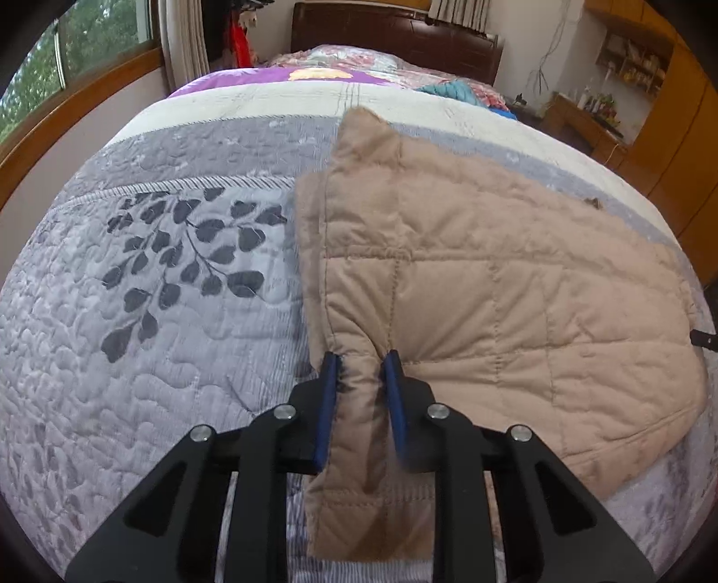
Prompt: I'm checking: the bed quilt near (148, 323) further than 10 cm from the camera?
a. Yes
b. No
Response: a. Yes

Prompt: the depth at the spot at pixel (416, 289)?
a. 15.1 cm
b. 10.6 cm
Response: a. 15.1 cm

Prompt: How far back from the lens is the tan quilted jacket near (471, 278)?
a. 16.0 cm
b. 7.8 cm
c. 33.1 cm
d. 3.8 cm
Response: a. 16.0 cm

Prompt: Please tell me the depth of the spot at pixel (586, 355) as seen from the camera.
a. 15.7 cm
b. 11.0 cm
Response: a. 15.7 cm

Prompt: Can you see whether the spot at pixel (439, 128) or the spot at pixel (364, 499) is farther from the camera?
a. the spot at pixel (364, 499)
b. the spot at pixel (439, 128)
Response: b. the spot at pixel (439, 128)

